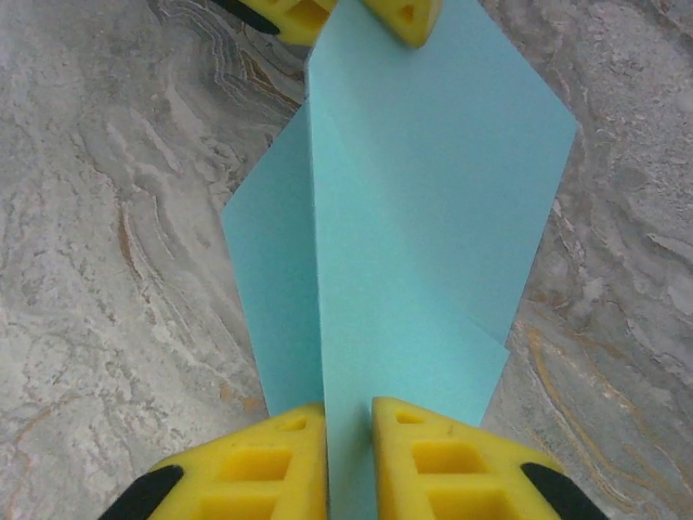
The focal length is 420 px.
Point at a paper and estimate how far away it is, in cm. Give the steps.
Position in the image: (436, 145)
Opposite edges: (227, 207), (519, 296)
Size in pixels = √((519 − 227)² + (296 − 207)²) = 305 px
Actual size ≈ 9.9 cm
Distance = focal length × actual size ÷ size in pixels = 420 × 9.9 ÷ 305 = 13.6 cm
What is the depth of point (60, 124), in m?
0.15
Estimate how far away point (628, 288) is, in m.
0.14
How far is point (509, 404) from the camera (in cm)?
12.1
